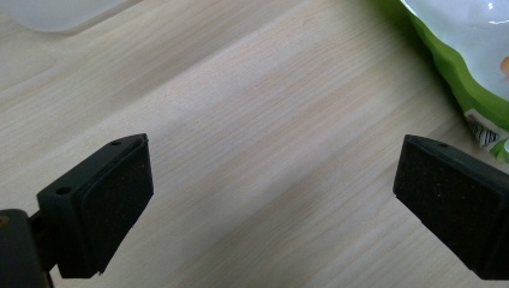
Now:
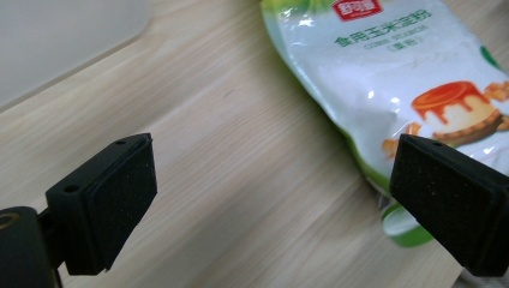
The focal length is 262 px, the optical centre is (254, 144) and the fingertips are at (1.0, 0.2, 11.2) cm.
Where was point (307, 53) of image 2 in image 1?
out of view
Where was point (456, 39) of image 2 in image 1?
out of view
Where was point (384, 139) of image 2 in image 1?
[505, 57]
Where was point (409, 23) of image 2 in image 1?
out of view
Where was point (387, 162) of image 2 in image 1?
[505, 83]
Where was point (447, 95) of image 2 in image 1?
out of view
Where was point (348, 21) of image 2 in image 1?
out of view
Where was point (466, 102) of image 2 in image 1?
out of view
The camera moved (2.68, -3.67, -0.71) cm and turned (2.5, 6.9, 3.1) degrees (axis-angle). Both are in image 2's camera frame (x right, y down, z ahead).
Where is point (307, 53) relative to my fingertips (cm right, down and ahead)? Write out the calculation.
Same point in image 1: out of view, so can't triangulate
Depth by eye: about 15.9 cm
Right of the camera = (x - centre x) * depth / focal length = (307 - 254) * 15.9 / 262 = 3.2 cm
Down from the camera = (y - centre y) * depth / focal length = (53 - 144) * 15.9 / 262 = -5.5 cm
Offset = (right, down, depth) - fingertips = (3.2, -5.5, 15.9) - (1.0, 0.2, 11.2) = (2.2, -5.7, 4.7) cm
Between the fingers? no
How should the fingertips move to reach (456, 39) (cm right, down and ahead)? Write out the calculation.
Same point in image 1: out of view, so can't triangulate
Depth by eye: about 16.1 cm
Right of the camera: about 12.6 cm
Down from the camera: about -6.6 cm
Offset = (right, down, depth) - fingertips = (12.6, -6.6, 16.1) - (1.0, 0.2, 11.2) = (11.6, -6.8, 4.9) cm
Between the fingers? no
